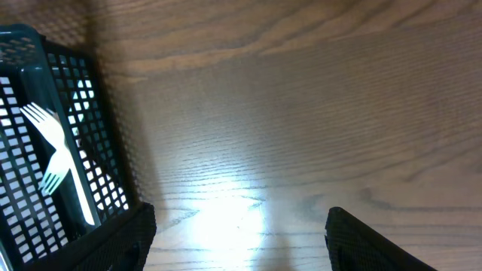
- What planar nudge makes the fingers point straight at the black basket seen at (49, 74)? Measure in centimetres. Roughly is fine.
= 17 left; 3 up
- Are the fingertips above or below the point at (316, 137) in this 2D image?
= below
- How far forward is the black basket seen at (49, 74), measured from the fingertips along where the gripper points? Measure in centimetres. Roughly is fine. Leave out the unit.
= 15
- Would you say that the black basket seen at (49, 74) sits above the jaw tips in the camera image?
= yes
